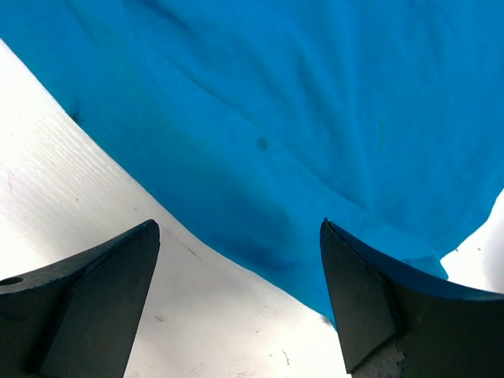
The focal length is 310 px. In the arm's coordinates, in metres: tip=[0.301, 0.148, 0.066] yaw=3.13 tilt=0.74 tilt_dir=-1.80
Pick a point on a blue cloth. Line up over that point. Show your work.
Blue cloth: pixel (266, 117)
Going straight down, the gripper lands at: (228, 207)
Gap right in the picture ≈ 0.024 m
Gap up in the picture ≈ 0.055 m
Picture right, in the arm's axes = (cos(yaw), sin(yaw)) = (cos(3.13), sin(3.13)) = (-1.000, 0.012)
Picture up, in the arm's axes = (-sin(yaw), cos(yaw)) = (-0.012, -1.000)
Move = gap right · picture right + gap up · picture up = 0.024 · (-1.000, 0.012) + 0.055 · (-0.012, -1.000) = (-0.025, -0.055) m
Goal = tip + move = (0.301, 0.148) + (-0.025, -0.055) = (0.276, 0.093) m
Length of the move = √((-0.025)² + (-0.055)²) = 0.060 m
Lined up before the move (within 0.02 m)? 0.060 ≥ 0.02, so no
